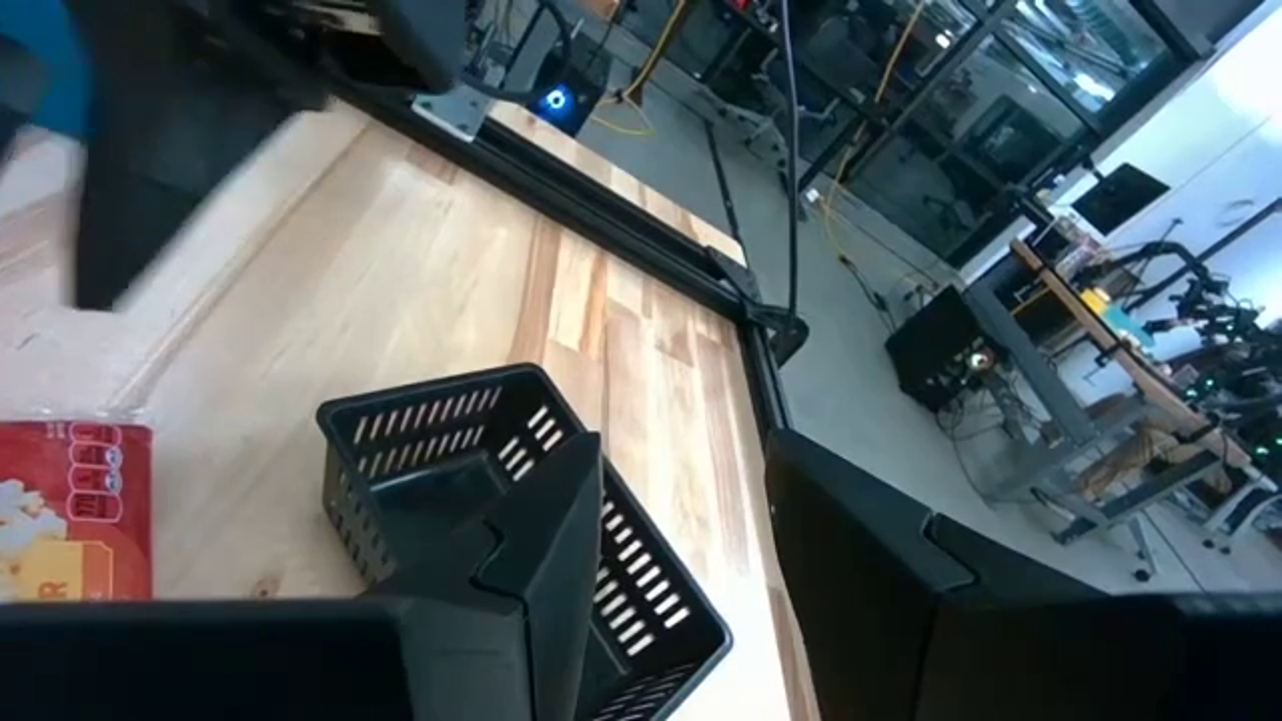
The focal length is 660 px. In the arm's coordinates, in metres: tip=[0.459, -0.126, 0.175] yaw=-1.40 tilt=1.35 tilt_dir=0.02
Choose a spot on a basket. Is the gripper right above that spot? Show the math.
Basket: at (443, 439)
Going straight down, the gripper lands: below the image
Offset right in the image ≈ -0.018 m
Offset up in the image ≈ 0.138 m
Image right, in the arm's axes = (cos(yaw), sin(yaw)) = (cos(-1.40), sin(-1.40)) = (0.170, -0.985)
Image up, in the arm's axes = (-sin(yaw), cos(yaw)) = (0.985, 0.170)
Move = offset right * image right + offset up * image up = -0.018 * (0.170, -0.985) + 0.138 * (0.985, 0.170) = (0.133, 0.041) m
Target = tip + move = (0.459, -0.126) + (0.133, 0.041) = (0.592, -0.085) m
Length of the move = sqrt(0.133^2 + 0.041^2) = 0.139 m
Lined up (within 0.02 m)? 0.139 >= 0.02, so no
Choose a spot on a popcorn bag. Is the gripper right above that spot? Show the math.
Popcorn bag: at (73, 463)
Going straight down, the gripper lands: below the image
Offset right in the image ≈ -0.124 m
Offset up in the image ≈ 0.069 m
Image right, in the arm's axes = (cos(yaw), sin(yaw)) = (cos(-1.40), sin(-1.40)) = (0.170, -0.985)
Image up, in the arm's axes = (-sin(yaw), cos(yaw)) = (0.985, 0.170)
Move = offset right * image right + offset up * image up = -0.124 * (0.170, -0.985) + 0.069 * (0.985, 0.170) = (0.047, 0.134) m
Target = tip + move = (0.459, -0.126) + (0.047, 0.134) = (0.506, 0.008) m
Length of the move = sqrt(0.047^2 + 0.134^2) = 0.142 m
Lined up (within 0.02 m)? 0.142 >= 0.02, so no
